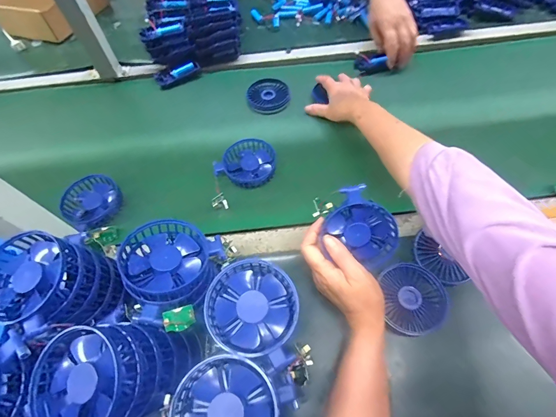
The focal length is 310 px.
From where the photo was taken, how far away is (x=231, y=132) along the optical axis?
62.4cm

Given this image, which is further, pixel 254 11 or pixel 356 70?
pixel 254 11

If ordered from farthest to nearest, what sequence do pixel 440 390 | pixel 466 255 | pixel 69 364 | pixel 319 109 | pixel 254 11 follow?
pixel 254 11
pixel 319 109
pixel 440 390
pixel 466 255
pixel 69 364

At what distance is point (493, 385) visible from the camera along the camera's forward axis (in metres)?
0.365

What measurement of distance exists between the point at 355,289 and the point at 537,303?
6.35 inches

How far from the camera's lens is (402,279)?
41.2 cm

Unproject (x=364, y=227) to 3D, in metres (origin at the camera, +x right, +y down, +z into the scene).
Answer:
(0.104, 0.023, 0.369)

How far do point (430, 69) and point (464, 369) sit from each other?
0.569 m

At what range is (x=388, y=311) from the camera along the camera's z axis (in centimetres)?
40.0

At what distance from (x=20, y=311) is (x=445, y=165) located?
0.465 metres

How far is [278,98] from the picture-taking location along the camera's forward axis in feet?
2.014

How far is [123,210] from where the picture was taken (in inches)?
19.38

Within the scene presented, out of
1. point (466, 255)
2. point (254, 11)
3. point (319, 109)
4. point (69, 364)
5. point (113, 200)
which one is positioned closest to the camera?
point (69, 364)

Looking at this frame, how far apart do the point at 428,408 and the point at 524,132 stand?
539 mm

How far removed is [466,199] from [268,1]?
724mm

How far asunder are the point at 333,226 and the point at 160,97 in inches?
19.72

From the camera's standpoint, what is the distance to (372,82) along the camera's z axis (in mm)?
657

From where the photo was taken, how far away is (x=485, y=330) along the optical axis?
38.3 centimetres

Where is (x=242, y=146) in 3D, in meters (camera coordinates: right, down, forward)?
(-0.062, -0.107, 0.533)

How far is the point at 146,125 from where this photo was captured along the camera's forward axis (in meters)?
0.630

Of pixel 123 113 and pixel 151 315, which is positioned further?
pixel 123 113

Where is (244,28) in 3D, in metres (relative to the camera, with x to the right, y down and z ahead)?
(-0.080, -0.425, 0.725)

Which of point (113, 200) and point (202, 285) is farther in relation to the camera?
point (113, 200)
